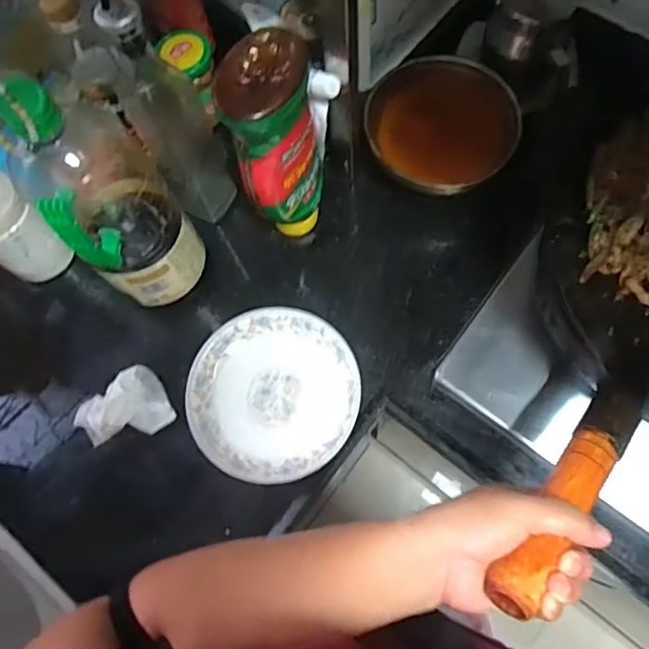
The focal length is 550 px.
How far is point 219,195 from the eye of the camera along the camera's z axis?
645 mm

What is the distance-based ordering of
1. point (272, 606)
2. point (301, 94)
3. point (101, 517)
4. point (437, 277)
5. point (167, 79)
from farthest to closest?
point (437, 277) > point (101, 517) > point (167, 79) > point (301, 94) > point (272, 606)

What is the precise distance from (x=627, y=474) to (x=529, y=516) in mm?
573

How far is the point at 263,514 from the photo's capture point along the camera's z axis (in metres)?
0.55

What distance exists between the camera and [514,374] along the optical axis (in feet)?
1.85

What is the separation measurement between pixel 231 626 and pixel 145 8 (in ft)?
2.03

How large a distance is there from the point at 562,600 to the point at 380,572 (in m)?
0.11

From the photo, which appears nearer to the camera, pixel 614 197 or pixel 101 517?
pixel 614 197

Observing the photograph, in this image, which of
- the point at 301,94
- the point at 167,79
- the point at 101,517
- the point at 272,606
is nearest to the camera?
the point at 272,606

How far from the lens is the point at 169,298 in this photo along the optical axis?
1.978 ft

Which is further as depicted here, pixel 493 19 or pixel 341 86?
pixel 493 19

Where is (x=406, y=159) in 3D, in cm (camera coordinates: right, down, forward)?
(10.0, -19.8, 65.4)

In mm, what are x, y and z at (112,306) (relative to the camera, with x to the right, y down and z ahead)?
(-278, -24, 742)

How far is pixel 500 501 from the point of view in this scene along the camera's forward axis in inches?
13.44

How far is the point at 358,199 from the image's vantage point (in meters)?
0.66

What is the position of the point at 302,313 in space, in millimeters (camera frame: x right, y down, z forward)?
(-22, -12, 598)

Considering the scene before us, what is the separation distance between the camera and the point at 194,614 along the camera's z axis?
33.2 centimetres

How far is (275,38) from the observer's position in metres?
0.45

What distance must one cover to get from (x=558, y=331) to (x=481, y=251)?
0.17 meters

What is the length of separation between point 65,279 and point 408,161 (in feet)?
1.41

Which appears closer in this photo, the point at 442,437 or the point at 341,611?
the point at 341,611

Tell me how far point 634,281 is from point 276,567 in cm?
42.1

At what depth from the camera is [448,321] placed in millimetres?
609
